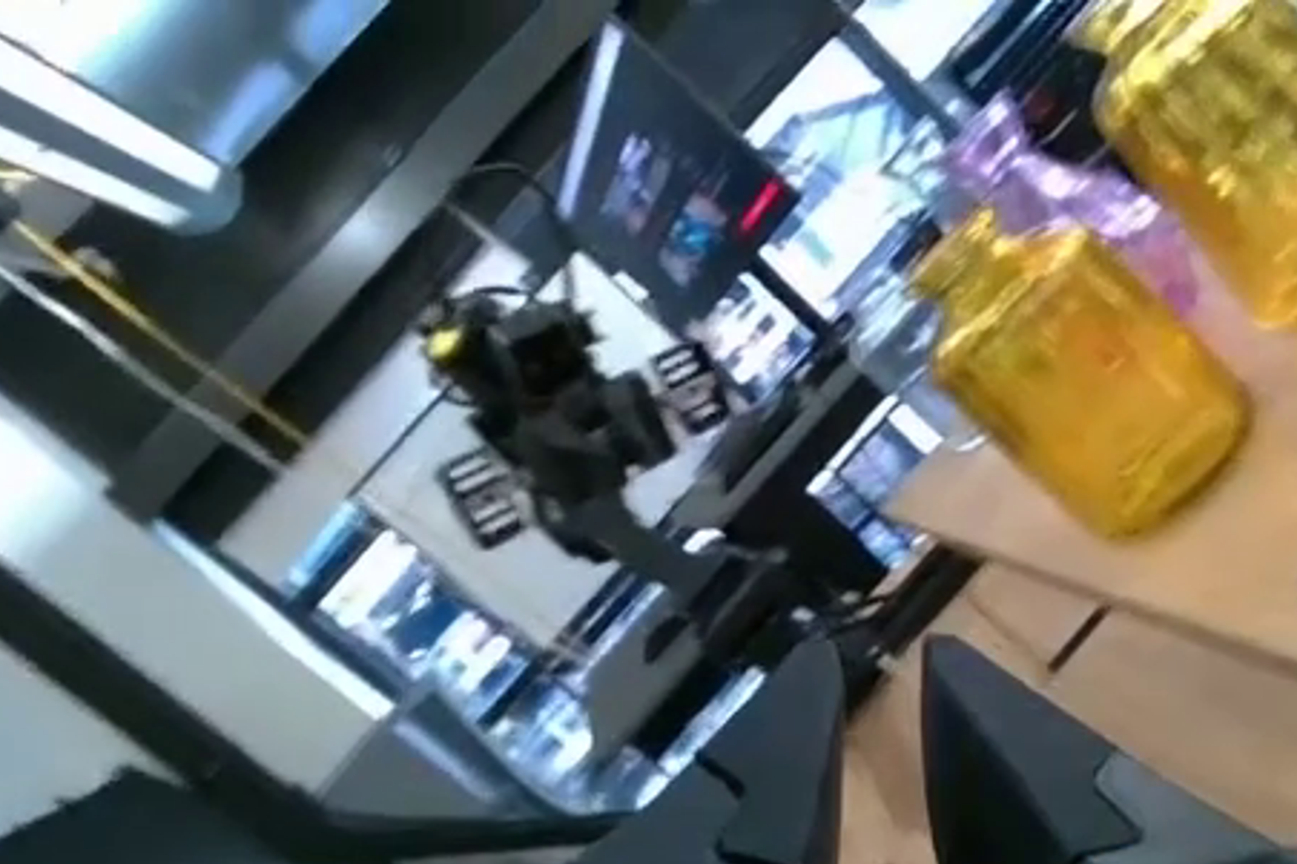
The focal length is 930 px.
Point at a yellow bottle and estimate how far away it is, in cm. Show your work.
Pixel: (1074, 368)
Edge pixels: (945, 239), (1195, 489)
Apparent size = sqrt((1195 - 945)^2 + (489 - 239)^2) = 354 px
Physical size: about 9.7 cm
Depth = focal length * physical size / apparent size = 930 * 9.7 / 354 = 25.5 cm
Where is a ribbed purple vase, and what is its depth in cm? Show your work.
Pixel: (1043, 196)
Edge pixels: (961, 134), (1195, 296)
Apparent size = sqrt((1195 - 961)^2 + (296 - 134)^2) = 285 px
Physical size: about 11.0 cm
Depth = focal length * physical size / apparent size = 930 * 11.0 / 285 = 35.9 cm
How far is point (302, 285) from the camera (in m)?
3.097
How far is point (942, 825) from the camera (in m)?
0.092
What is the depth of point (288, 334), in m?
3.121
